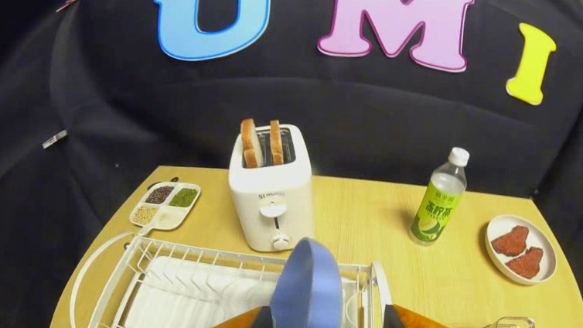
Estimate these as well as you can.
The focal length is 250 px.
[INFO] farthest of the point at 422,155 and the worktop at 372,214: the point at 422,155
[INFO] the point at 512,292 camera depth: 26.2 cm
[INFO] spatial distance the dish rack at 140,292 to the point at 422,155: 71.7 cm
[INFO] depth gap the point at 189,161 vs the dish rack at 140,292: 37.1 cm
